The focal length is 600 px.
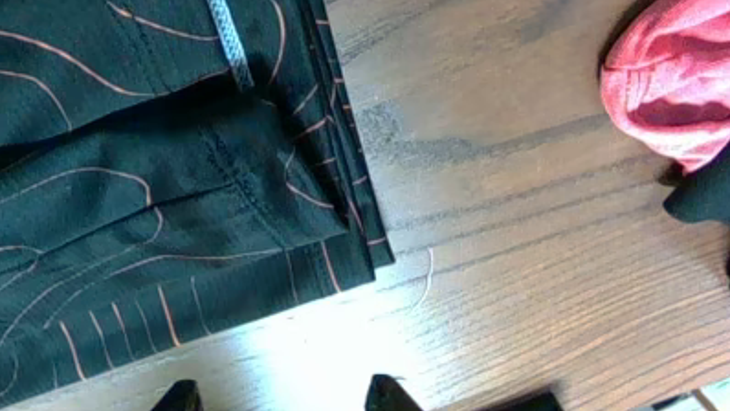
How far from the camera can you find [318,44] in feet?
0.50

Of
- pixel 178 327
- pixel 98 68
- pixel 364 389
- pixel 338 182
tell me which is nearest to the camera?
pixel 98 68

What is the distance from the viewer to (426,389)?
285 millimetres

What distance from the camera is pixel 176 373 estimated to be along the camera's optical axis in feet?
0.74

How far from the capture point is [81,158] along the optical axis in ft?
0.45

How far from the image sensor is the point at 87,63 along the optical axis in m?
0.12

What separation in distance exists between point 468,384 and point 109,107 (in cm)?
22.0

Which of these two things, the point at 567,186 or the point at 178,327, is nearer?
the point at 178,327

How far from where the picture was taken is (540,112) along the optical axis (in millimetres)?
195

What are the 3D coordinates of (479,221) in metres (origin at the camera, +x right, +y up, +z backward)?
(0.040, -0.006, -0.219)

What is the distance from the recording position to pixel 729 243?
276 mm

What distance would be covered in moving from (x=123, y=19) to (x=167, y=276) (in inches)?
3.46

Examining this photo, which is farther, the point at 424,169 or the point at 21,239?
the point at 424,169

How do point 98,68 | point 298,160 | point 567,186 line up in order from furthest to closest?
point 567,186 > point 298,160 > point 98,68

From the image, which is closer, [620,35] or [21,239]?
[21,239]

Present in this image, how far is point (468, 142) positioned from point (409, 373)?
12.3 cm

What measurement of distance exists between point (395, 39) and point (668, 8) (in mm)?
76

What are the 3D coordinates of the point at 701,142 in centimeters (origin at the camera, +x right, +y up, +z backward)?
(10.8, 2.0, -20.9)

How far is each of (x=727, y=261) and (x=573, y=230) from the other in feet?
0.31

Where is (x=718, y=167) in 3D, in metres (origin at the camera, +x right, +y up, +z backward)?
(0.117, 0.013, -0.218)

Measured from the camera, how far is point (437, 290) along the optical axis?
238 millimetres

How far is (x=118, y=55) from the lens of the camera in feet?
0.41

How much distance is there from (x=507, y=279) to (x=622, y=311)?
7.5 cm
